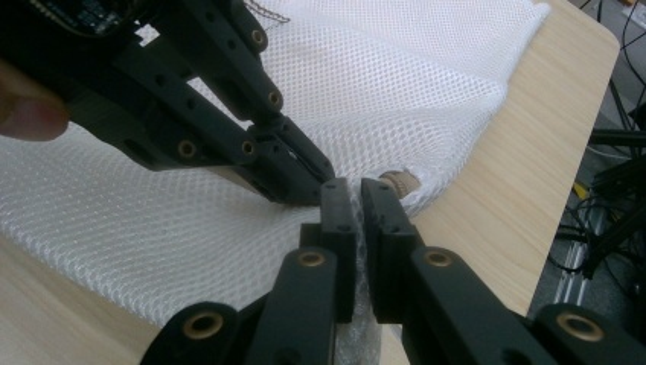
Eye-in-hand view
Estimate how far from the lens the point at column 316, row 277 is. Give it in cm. 6.4cm
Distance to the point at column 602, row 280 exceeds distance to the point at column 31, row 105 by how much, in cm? 98.7cm
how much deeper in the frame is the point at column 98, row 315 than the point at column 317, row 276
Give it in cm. 10.1cm
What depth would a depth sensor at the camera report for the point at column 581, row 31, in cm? 38.4cm
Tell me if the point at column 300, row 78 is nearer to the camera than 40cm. Yep
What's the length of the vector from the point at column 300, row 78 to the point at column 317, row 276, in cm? 21.0cm
